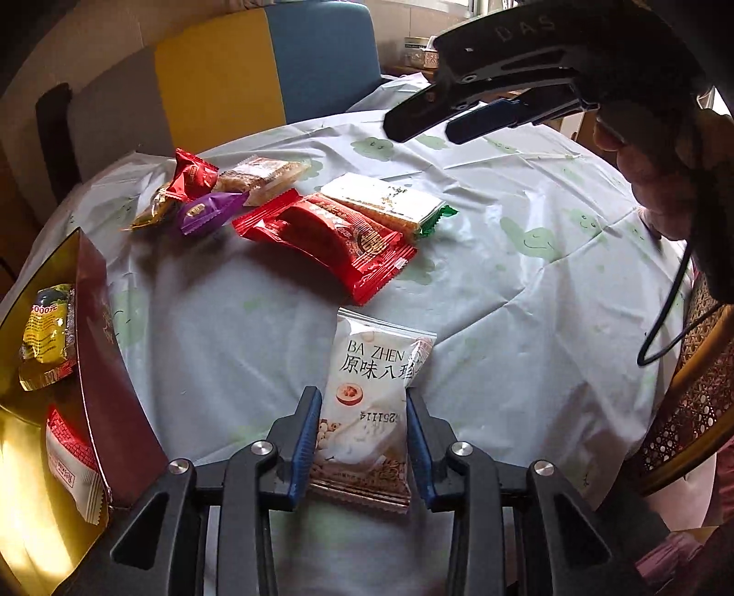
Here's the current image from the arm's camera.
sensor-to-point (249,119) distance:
68 centimeters.
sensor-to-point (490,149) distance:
32 centimeters.
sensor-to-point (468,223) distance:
21 centimeters.
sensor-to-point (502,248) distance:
19 centimeters.
